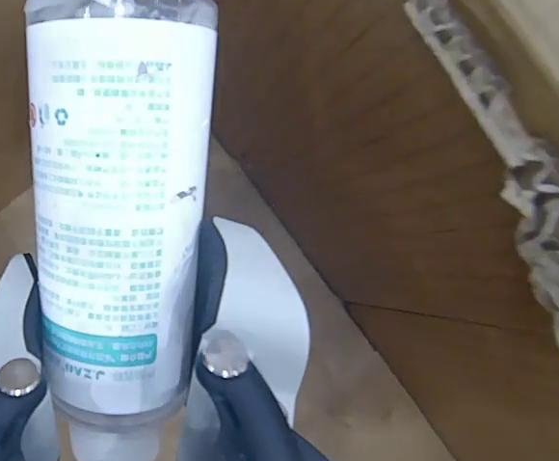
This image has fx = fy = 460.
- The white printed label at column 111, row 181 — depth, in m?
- That's 0.084 meters.
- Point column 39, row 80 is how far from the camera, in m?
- Estimated at 0.080 meters.
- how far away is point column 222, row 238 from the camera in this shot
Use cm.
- About 10.7 centimeters.
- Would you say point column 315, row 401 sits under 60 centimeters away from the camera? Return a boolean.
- true
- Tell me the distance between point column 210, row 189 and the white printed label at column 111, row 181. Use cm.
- Close to 15.7 centimeters.
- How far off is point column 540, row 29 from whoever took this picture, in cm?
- About 8.9 centimeters from the camera.
